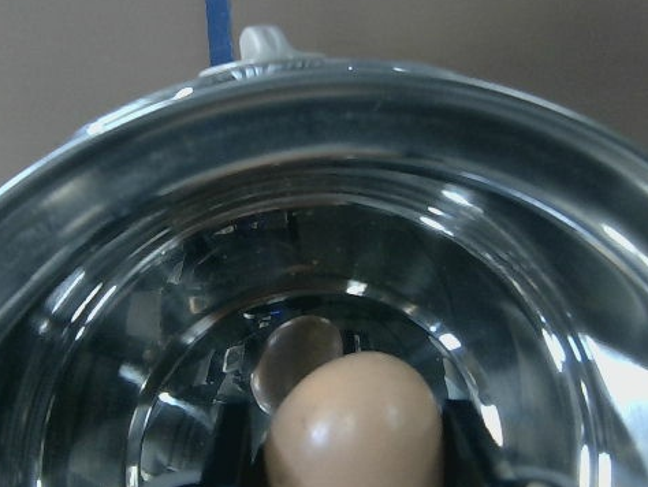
i need the depth for pixel 306,393
Use cm. Round it.
Answer: 15 cm.
Tell me which of pixel 286,233 and pixel 479,431 is more distant from the lens.
Answer: Pixel 286,233.
Please tell me the depth of pixel 280,480 as seen from the camera. Use cm. Round it.
Answer: 14 cm.
Need the closer of pixel 268,465 and pixel 162,26 to the camera.
Answer: Pixel 268,465.
How far into the scene is pixel 386,283, counting from the camera, in cm? Round it.
Answer: 23 cm.
How much is the distance from pixel 268,465 to pixel 479,431, in cm? Round it.
Answer: 5 cm.
